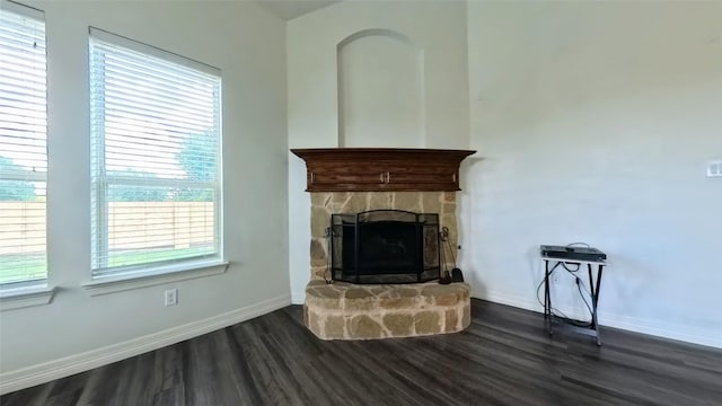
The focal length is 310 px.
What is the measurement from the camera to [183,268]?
2461 mm

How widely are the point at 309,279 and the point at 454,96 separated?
2.49m

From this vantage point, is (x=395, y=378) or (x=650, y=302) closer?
(x=395, y=378)

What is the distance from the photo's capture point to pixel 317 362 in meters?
2.10

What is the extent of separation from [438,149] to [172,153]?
94.4 inches

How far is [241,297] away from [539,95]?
3405mm

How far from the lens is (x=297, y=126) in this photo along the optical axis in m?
3.24

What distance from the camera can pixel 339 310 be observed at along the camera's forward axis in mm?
2475

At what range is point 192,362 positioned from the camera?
6.95ft

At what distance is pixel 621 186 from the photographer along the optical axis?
2.56m

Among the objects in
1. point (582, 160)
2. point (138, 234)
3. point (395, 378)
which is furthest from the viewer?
point (582, 160)

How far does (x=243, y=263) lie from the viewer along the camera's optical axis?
2.89 m

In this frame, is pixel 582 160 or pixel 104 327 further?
pixel 582 160

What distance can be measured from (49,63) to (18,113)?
35 cm

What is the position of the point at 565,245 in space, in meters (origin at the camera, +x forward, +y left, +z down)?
(2.85, -1.88, 0.39)

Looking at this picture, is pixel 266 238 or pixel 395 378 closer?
pixel 395 378

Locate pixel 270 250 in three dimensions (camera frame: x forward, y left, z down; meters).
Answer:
(3.10, 0.91, 0.48)

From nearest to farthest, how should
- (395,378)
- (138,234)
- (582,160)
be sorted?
1. (395,378)
2. (138,234)
3. (582,160)

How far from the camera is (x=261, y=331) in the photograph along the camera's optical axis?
2.62 metres

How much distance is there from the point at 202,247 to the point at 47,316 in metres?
0.99

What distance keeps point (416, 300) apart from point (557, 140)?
78.0 inches

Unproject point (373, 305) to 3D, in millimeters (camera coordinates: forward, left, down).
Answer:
(2488, -104, 818)

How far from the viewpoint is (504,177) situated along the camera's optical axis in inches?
127
